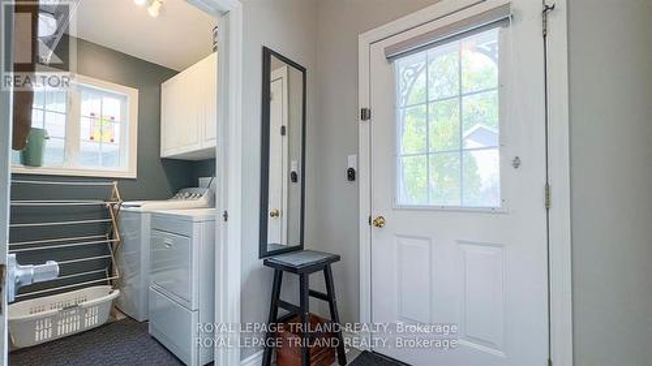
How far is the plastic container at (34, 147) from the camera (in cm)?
235.0
